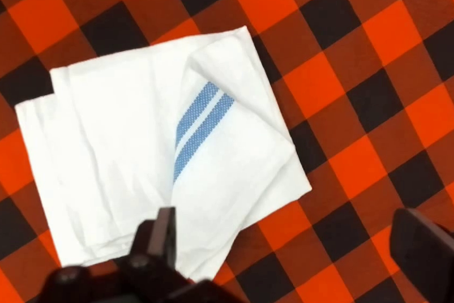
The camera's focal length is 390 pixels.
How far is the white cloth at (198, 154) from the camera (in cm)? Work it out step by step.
Real size: about 21.2 cm
Edge pixels: (41, 198), (287, 130)
Size in the image = sqrt((287 - 41)^2 + (198 - 130)^2) = 255 px
Depth = focal length * real size / size in the image = 390 * 21.2 / 255 = 32.4 cm
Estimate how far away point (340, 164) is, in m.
0.345
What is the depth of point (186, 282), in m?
0.108
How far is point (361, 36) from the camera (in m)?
0.334
